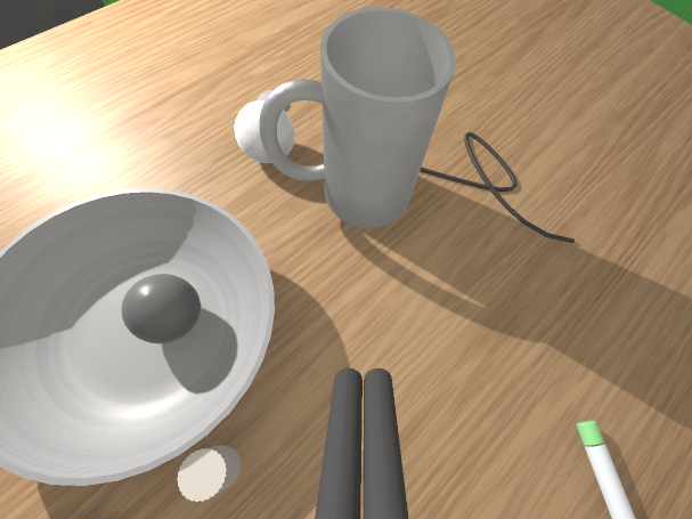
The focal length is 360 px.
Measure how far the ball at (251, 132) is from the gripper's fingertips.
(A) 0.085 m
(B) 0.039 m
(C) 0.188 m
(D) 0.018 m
C

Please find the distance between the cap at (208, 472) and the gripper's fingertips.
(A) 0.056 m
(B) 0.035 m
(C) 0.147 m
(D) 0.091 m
D

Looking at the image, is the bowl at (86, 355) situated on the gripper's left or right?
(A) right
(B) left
B

